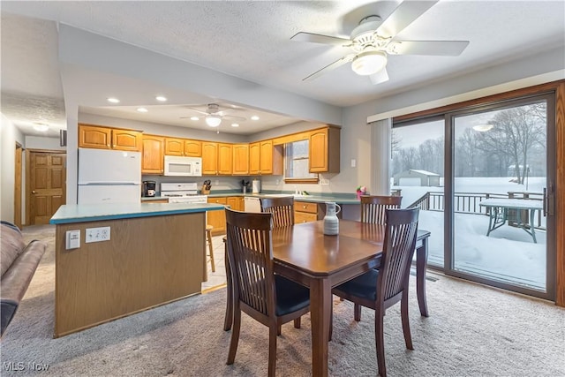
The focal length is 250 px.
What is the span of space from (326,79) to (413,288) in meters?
2.63

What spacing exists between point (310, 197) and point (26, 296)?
12.6ft

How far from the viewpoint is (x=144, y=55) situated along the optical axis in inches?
94.1

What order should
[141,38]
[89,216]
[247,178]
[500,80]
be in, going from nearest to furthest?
[89,216] → [141,38] → [500,80] → [247,178]

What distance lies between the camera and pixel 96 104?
312 cm

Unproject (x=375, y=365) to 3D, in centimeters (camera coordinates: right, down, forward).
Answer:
(59, 112, 159)

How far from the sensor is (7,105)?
165 inches

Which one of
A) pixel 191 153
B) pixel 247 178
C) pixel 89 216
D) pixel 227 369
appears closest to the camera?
pixel 227 369

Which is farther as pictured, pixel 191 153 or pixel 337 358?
pixel 191 153

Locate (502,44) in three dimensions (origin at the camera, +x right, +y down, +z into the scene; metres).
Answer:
(2.04, -1.33, 2.32)

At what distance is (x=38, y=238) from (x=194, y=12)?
18.5 ft

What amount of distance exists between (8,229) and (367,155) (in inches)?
154

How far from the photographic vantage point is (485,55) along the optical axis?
2.51 m

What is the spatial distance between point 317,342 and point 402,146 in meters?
3.29

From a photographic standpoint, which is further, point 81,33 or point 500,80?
point 500,80

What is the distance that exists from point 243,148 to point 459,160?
427cm

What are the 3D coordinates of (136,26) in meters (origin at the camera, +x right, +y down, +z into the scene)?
(-1.20, -1.33, 2.05)

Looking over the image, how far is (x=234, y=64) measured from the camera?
2.71 meters

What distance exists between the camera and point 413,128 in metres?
3.61

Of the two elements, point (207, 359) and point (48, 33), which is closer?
point (207, 359)

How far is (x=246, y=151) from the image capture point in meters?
5.94

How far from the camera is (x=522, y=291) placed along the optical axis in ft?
8.55

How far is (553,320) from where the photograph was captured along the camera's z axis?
213cm
